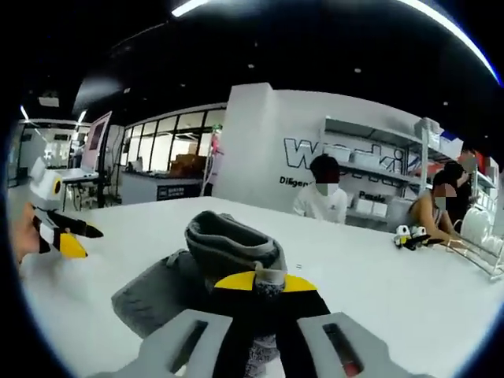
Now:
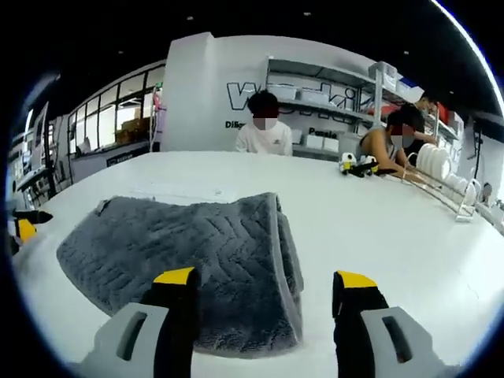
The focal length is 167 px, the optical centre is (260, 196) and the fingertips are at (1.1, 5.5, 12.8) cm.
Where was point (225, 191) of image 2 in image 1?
[304, 266]
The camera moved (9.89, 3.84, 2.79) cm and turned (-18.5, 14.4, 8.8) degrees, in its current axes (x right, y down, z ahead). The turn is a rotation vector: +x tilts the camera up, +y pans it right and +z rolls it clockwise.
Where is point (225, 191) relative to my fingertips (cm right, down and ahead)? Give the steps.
Match in image 1: (304, 266)
Lens distortion: too large to triangulate
Depth ≈ 37.3 cm
Right of the camera = (x - centre x) · depth / focal length = (225 - 260) · 37.3 / 167 = -7.8 cm
Down from the camera = (y - centre y) · depth / focal length = (191 - 196) · 37.3 / 167 = -1.1 cm
Offset = (right, down, depth) - fingertips = (-7.8, -1.1, 37.3) - (1.1, 5.5, 12.8) = (-8.9, -6.6, 24.5) cm
Would closing now pinch that exact spot? no
